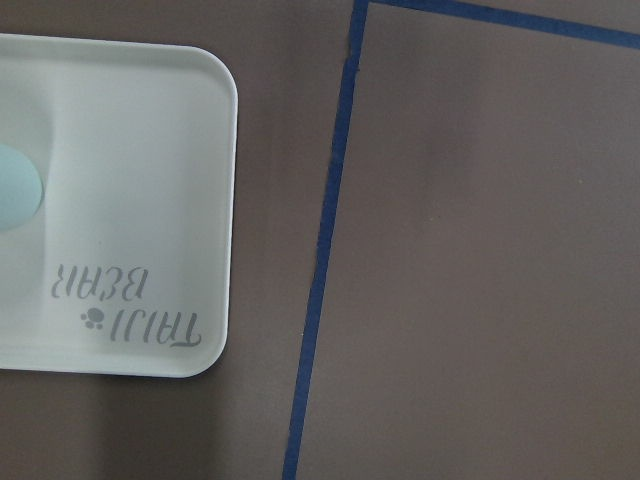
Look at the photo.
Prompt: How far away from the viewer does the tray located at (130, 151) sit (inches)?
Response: 12.5 in

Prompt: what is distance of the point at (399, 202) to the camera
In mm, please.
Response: 332 mm

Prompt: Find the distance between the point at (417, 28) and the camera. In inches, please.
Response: 12.6 in

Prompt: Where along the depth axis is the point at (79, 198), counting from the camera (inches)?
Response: 12.6 in

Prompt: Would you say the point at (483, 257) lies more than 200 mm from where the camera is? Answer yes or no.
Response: yes

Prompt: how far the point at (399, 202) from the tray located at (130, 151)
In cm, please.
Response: 19.1 cm

